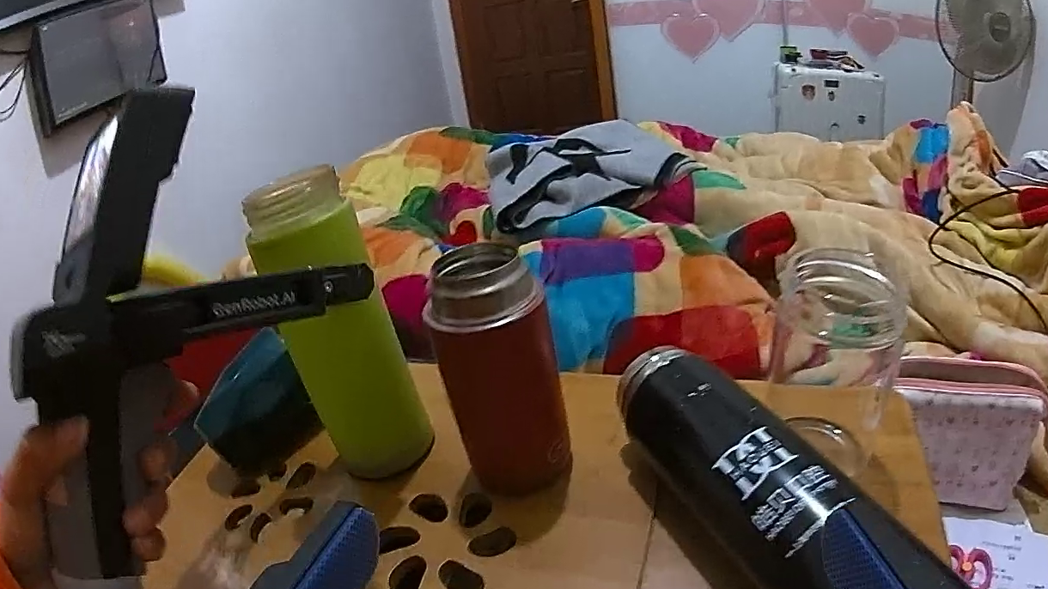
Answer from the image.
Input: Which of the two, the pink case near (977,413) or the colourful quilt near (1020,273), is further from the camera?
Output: The colourful quilt
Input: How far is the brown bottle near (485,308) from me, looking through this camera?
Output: Roughly 22.7 centimetres
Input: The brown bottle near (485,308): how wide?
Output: Roughly 5.5 centimetres
